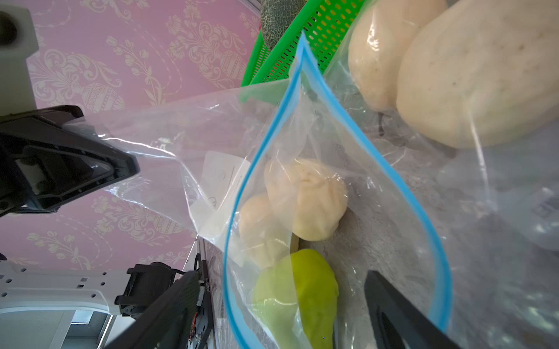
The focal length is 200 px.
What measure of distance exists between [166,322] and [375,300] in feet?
0.277

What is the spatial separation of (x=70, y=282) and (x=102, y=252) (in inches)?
13.68

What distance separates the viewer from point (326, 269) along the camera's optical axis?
0.159 metres

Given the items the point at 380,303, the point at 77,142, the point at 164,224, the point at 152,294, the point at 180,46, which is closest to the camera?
the point at 380,303

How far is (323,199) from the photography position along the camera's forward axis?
0.165 meters

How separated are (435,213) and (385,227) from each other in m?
0.036

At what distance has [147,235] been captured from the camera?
0.664 m

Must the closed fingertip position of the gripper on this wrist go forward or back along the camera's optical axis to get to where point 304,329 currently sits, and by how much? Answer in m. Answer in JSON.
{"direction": "forward", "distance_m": 0.034}

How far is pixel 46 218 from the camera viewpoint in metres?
0.552

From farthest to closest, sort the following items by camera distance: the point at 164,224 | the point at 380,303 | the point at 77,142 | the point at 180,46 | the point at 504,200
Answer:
the point at 164,224 → the point at 180,46 → the point at 77,142 → the point at 504,200 → the point at 380,303

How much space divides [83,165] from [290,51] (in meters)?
0.253

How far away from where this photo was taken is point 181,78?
62.5cm

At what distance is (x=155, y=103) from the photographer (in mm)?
609

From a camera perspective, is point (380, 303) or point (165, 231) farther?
point (165, 231)

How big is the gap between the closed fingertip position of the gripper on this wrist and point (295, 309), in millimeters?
49

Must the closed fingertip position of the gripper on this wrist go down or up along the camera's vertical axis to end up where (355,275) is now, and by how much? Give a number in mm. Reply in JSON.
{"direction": "down", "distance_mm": 31}

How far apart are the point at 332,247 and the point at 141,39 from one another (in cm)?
72.6

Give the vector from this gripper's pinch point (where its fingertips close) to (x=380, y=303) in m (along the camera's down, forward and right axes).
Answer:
(0.001, -0.013, 0.041)

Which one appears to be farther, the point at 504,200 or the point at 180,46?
the point at 180,46

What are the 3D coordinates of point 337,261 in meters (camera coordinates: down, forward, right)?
(0.080, 0.185, 0.055)

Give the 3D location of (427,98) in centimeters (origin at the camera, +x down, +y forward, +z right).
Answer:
(-3.5, 10.1, 7.6)

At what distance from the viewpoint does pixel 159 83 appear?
60.3 centimetres

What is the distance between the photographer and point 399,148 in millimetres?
170

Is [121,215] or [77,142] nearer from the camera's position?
[77,142]

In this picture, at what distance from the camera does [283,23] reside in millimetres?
337

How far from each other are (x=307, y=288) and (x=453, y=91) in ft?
0.451

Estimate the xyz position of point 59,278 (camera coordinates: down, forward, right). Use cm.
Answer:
(17.3, 33.9, -38.1)
